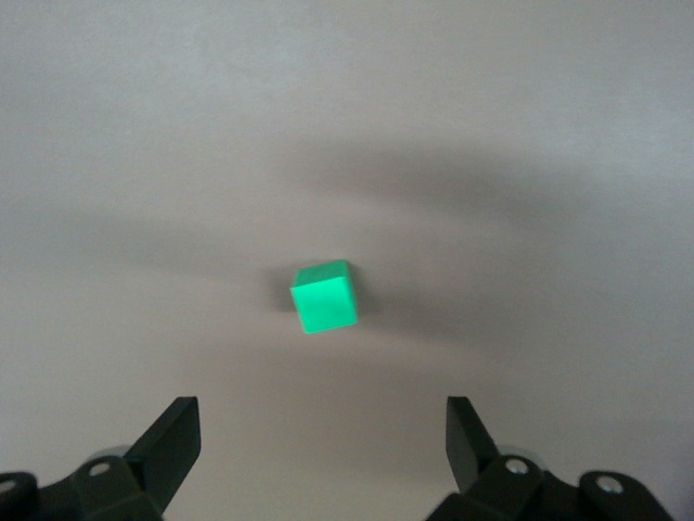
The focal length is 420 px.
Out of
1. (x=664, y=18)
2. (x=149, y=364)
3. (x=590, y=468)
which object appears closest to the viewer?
(x=664, y=18)

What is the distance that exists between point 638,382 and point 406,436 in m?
0.178

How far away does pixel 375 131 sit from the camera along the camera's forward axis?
25.4 cm

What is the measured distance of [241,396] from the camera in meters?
0.318

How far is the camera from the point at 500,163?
260mm

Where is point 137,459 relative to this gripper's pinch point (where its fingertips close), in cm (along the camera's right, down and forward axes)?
(-4.8, -0.9, -5.0)

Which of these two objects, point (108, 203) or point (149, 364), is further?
point (149, 364)

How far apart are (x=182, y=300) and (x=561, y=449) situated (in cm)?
31.2

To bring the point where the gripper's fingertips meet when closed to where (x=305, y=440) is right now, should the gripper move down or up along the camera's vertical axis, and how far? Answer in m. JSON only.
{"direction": "down", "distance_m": 0.076}

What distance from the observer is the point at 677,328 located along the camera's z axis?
29.6 cm

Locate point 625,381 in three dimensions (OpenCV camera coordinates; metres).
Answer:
(0.205, 0.087, 0.311)

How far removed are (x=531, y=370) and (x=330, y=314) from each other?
0.532ft

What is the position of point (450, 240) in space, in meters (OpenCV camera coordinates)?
(0.066, -0.016, 0.277)

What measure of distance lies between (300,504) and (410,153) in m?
0.297

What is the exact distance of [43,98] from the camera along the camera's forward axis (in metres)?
0.250

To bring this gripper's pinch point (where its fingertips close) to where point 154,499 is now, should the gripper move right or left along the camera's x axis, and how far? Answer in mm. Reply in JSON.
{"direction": "left", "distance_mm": 46}

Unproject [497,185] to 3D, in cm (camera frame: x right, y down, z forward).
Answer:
(9.3, -5.0, 26.5)

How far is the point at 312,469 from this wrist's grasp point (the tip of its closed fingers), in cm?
20.5

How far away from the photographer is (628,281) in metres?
0.285

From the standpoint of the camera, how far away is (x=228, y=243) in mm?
279

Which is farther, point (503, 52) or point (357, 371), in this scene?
point (357, 371)

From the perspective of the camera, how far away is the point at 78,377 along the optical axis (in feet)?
1.031

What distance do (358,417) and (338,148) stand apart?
20.1 centimetres

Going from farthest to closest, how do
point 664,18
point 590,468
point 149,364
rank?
1. point 590,468
2. point 149,364
3. point 664,18

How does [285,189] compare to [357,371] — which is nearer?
[285,189]

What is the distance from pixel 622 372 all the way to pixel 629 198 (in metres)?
0.132

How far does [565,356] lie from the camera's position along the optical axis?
305 millimetres
